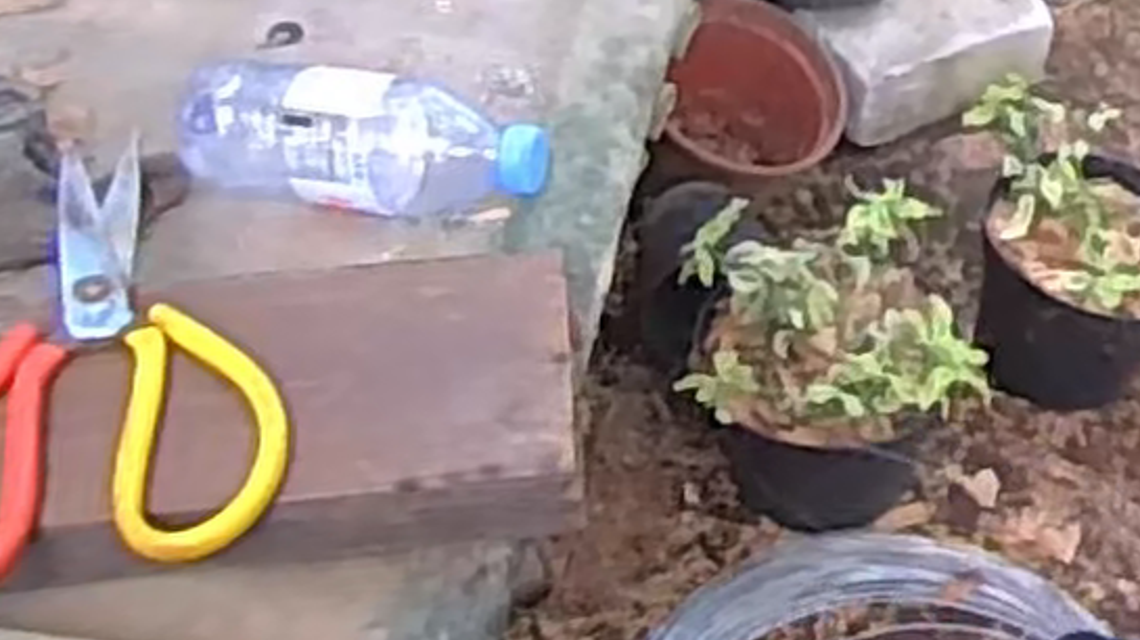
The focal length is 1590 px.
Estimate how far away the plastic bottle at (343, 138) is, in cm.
62.9
